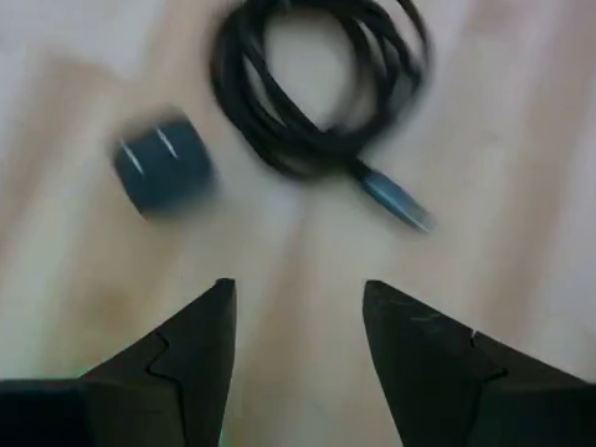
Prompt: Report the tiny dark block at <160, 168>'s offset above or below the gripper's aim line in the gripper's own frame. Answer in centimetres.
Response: 2.7 cm up.

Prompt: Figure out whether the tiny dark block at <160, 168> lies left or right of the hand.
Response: Left.

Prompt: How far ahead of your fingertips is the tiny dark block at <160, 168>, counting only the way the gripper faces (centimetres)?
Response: 4.1 cm.

